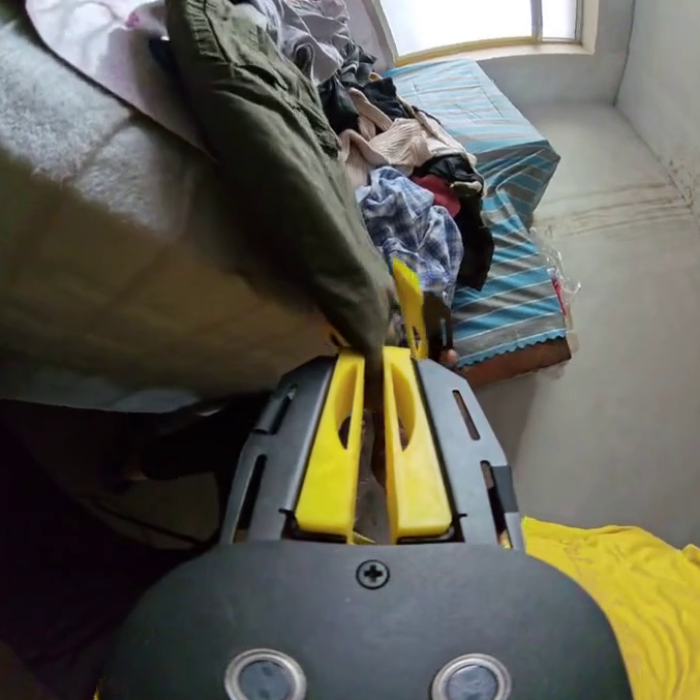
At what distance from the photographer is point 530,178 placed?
3.989 feet

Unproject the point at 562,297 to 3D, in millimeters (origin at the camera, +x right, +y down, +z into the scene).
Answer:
(933, -238, 1062)

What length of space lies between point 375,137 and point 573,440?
1.84 metres

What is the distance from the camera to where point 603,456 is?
1277 millimetres

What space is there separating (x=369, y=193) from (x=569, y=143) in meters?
2.45

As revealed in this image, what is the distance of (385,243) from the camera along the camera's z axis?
569 millimetres

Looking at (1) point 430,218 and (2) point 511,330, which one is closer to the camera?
(1) point 430,218

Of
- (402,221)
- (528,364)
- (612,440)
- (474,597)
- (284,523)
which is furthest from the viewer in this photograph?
(612,440)

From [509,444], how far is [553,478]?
371mm

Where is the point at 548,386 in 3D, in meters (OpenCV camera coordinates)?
(1.182, 0.211, 1.484)

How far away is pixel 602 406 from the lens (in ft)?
4.39

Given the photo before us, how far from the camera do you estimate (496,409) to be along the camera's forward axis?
1588 millimetres

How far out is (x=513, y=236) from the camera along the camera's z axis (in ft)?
3.74

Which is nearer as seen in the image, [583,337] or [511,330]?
[511,330]

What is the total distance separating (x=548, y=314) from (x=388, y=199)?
90.1cm

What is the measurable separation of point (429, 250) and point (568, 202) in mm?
1857

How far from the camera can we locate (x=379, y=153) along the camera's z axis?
620mm

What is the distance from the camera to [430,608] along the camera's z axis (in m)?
0.04

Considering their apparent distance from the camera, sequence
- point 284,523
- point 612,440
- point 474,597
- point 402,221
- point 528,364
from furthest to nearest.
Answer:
1. point 612,440
2. point 528,364
3. point 402,221
4. point 284,523
5. point 474,597

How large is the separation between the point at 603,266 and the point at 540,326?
1.10m

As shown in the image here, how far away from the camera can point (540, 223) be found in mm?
1660

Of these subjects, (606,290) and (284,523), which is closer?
(284,523)

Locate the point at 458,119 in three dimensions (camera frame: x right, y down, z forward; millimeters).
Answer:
(585, -1285, 1252)
